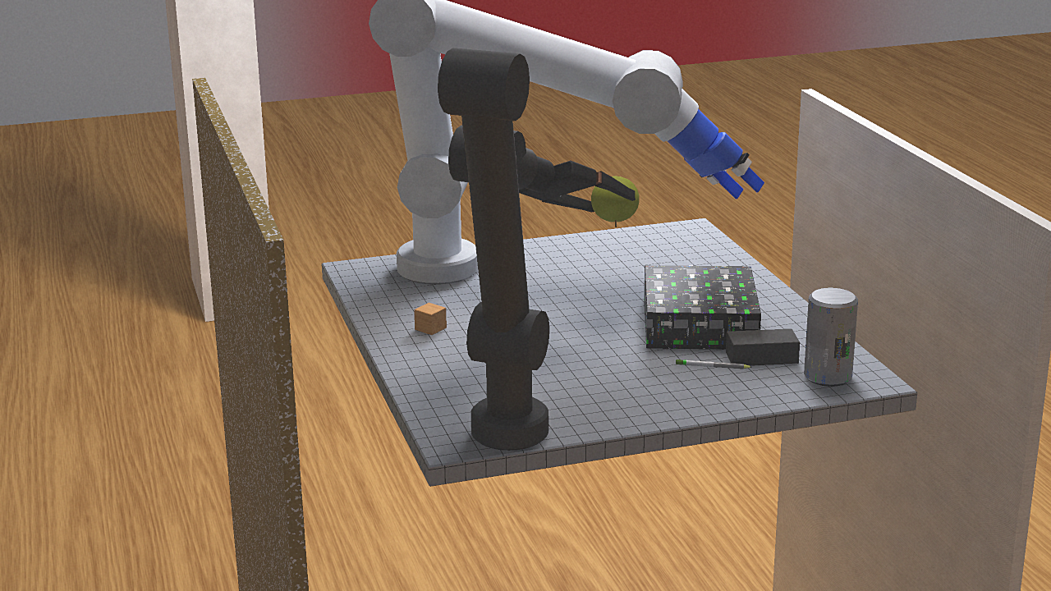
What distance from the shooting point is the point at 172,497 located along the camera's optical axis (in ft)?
11.843

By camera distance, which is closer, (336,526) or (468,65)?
(468,65)

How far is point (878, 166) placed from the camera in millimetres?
2582

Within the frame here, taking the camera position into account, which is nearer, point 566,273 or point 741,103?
point 566,273

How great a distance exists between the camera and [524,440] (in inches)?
80.34

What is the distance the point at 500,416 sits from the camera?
6.724 ft

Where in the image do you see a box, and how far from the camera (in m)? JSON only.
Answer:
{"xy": [763, 347], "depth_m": 2.263}

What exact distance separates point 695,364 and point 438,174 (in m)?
0.522

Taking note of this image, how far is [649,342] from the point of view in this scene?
7.630 feet

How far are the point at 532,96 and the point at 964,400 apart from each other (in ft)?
14.393

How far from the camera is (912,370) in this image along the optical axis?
8.392 ft

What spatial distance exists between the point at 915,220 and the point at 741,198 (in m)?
2.966

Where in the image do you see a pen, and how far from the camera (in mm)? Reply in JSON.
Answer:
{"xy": [712, 364], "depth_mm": 2266}

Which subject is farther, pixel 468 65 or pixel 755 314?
pixel 755 314

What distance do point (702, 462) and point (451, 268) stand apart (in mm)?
1360

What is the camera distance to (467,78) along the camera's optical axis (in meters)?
1.817

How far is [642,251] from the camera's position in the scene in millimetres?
2690

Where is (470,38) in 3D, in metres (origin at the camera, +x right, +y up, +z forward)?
(-0.082, 0.385, 2.424)

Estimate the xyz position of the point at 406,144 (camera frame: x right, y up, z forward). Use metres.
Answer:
(-0.185, 0.235, 2.524)
